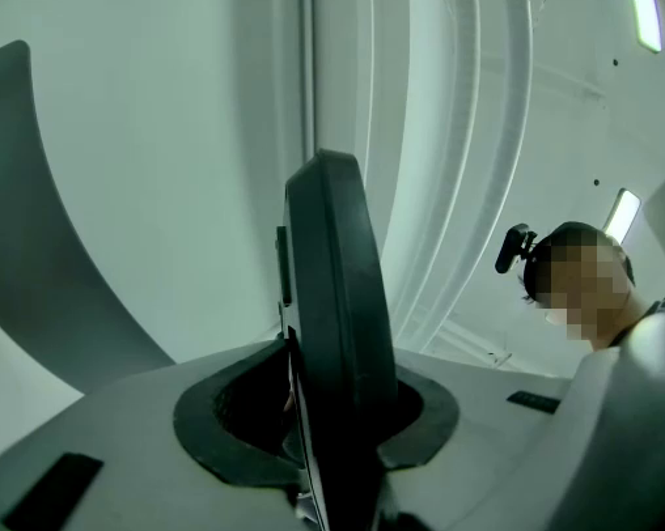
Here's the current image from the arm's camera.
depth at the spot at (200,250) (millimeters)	573
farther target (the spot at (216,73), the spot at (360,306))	spot at (216,73)
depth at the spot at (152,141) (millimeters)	321
